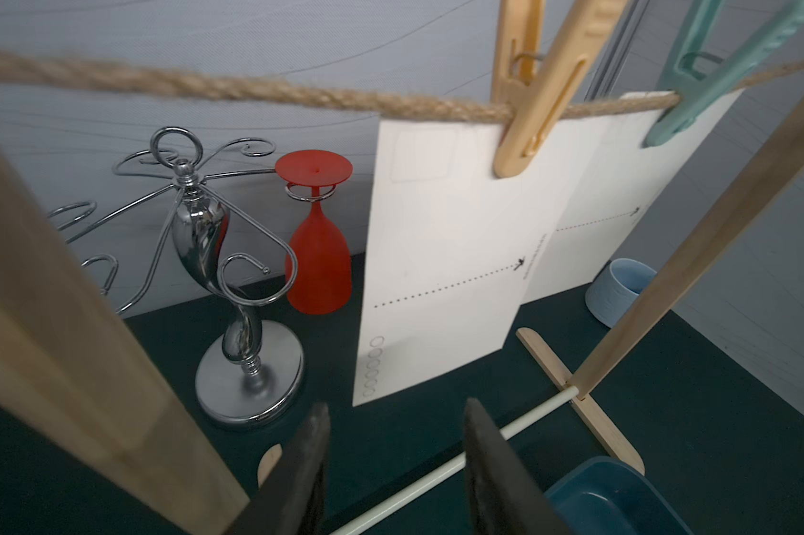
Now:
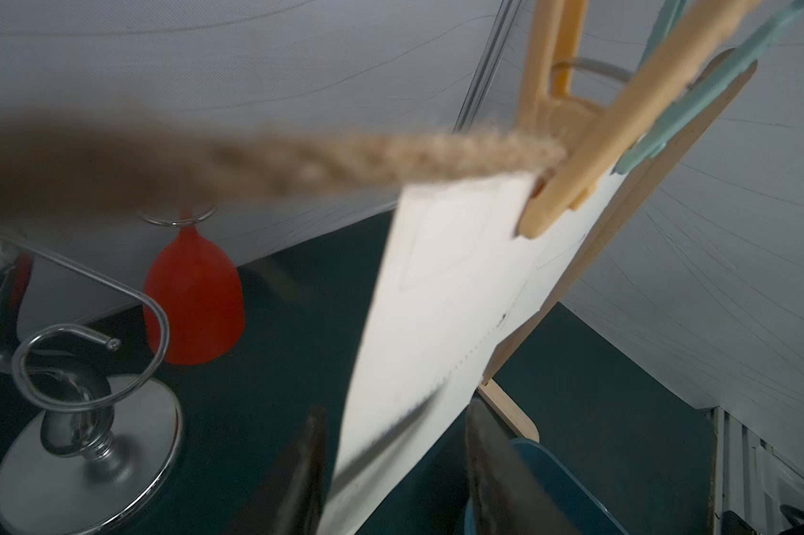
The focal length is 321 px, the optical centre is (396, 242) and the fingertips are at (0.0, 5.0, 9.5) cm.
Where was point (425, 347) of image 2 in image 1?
[423, 249]
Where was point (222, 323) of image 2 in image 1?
[334, 285]
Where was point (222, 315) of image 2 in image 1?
[334, 278]
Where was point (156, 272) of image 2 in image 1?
[295, 239]
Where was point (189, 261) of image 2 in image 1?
[316, 232]
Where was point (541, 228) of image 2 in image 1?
[507, 169]
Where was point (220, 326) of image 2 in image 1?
[333, 287]
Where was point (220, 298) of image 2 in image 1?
[335, 266]
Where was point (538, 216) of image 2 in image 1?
[503, 160]
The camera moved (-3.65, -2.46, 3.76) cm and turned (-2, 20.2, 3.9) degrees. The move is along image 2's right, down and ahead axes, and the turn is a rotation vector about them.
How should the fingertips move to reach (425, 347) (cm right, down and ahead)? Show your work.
Match in image 1: (423, 249)
Lens distortion: small
Corrected for the turn = (423, 249) rotated by (2, -20.2, -3.9) degrees = (308, 240)
Shift in x = 308 - 425 = -117 px
Pixels from centre = 308 - 396 = -88 px
Depth = (focal length * move right - pixels from centre * move ahead) / shift = (321 * (-3.65) - (-88) * 3.76) / (-117) = (-1171.65 - (-330.88)) / (-117) = -840.77 / (-117) = 7.2 cm
Right of the camera: about 0.7 cm
Down from the camera: about 2.2 cm
From the fingertips = (right, down, depth) - fingertips = (0.7, 2.2, 7.2) - (0.0, 5.0, 9.5) = (0.7, -2.8, -2.3) cm
Between the fingers? no
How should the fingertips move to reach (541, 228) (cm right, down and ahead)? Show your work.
Match in image 1: (507, 169)
Lens distortion: small
Corrected for the turn = (507, 169) rotated by (2, -20.2, -3.9) degrees = (385, 158)
Shift in x = 385 - 541 = -156 px
Pixels from centre = 385 - 396 = -11 px
Depth = (focal length * move right - pixels from centre * move ahead) / shift = (321 * (-3.65) - (-11) * 3.76) / (-156) = (-1171.65 - (-41.36)) / (-156) = -1130.29 / (-156) = 7.2 cm
Right of the camera = (x - centre x) * depth / focal length = (541 - 396) * 7.2 / 321 = 3.3 cm
Down from the camera = (y - centre y) * depth / focal length = (228 - 242) * 7.2 / 321 = -0.3 cm
From the fingertips = (right, down, depth) - fingertips = (3.3, -0.3, 7.2) - (0.0, 5.0, 9.5) = (3.3, -5.3, -2.3) cm
Between the fingers? no
